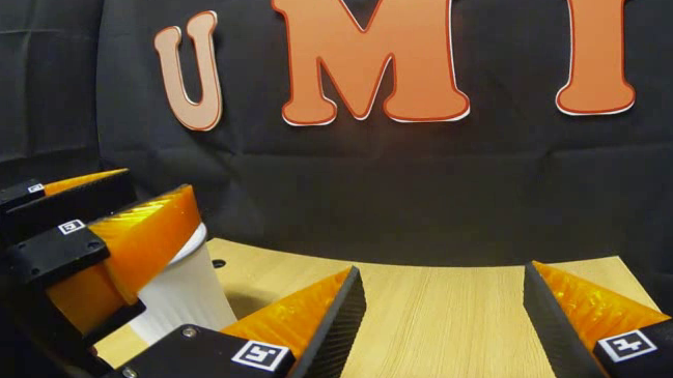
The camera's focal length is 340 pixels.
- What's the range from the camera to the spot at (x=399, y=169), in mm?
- About 618 mm.
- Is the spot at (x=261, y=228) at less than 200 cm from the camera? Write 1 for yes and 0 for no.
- 1
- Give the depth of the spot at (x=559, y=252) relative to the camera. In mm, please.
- About 571 mm.
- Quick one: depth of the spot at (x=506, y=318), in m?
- About 0.488 m.
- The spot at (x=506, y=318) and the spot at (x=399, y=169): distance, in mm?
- About 371 mm.
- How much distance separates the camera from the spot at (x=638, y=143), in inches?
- About 16.3 in.
